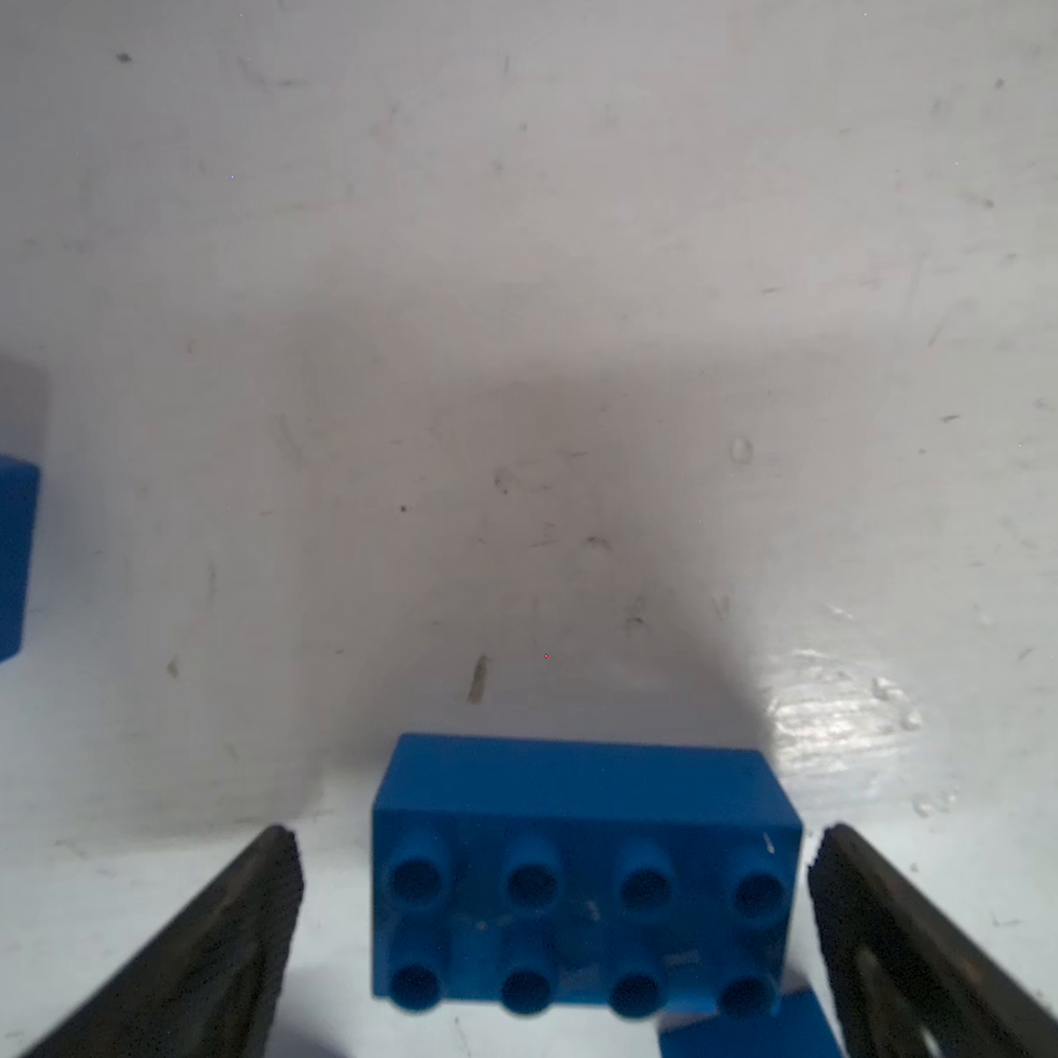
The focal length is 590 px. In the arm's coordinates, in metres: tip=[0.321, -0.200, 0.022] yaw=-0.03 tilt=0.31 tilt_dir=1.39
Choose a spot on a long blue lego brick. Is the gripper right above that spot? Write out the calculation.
Long blue lego brick: at (584, 879)
Where the gripper would land: (553, 852)
Gap right in the image ~ 0.004 m
Gap up in the image ~ 0.002 m
Image right, in the arm's axes = (cos(yaw), sin(yaw)) = (cos(-0.03), sin(-0.03)) = (1.000, -0.030)
Image up, in the arm's axes = (-sin(yaw), cos(yaw)) = (0.030, 1.000)
Move = gap right * image right + gap up * image up = 0.004 * (1.000, -0.030) + 0.002 * (0.030, 1.000) = (0.004, 0.002) m
New position = tip + move = (0.321, -0.200) + (0.004, 0.002) = (0.325, -0.198) m
Length of the move = sqrt(0.004**2 + 0.002**2) = 0.004 m
Lined up (within 0.02 m)? 0.004 < 0.02, so yes
